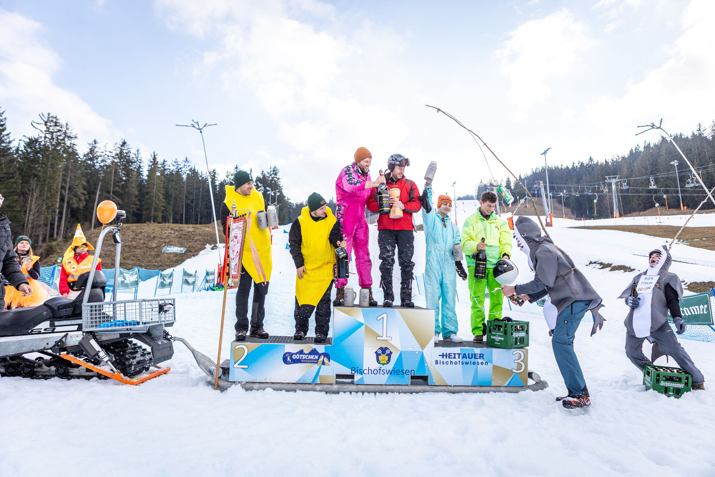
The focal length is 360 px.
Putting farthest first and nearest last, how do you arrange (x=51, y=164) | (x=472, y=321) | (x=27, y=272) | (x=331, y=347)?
(x=51, y=164) → (x=27, y=272) → (x=472, y=321) → (x=331, y=347)

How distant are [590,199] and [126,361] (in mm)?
91476

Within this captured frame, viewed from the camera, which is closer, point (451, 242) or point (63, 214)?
point (451, 242)

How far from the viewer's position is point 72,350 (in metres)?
4.12

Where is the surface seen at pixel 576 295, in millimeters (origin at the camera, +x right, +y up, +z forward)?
(2227, -581, 3615)

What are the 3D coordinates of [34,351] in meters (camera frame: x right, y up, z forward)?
(-3.61, -1.26, 3.98)

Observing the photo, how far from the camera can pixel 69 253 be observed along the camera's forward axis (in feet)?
23.6

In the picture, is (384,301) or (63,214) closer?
(384,301)

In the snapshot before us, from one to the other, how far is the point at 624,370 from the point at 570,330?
93.0 inches

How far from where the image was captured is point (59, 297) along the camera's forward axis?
14.3 ft

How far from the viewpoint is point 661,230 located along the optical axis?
2312 cm

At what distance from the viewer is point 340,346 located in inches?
156

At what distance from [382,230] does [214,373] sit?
2594 millimetres

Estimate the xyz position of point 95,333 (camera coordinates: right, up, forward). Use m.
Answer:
(-3.07, -1.11, 4.17)

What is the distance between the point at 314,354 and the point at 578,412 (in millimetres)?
2667

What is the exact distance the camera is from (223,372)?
4129 mm

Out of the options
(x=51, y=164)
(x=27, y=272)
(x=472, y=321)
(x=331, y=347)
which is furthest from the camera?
(x=51, y=164)

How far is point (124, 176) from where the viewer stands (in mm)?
46781

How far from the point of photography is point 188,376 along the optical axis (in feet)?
14.6

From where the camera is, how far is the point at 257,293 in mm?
4480

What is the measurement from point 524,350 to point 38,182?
143 ft

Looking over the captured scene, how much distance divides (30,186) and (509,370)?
43707 mm
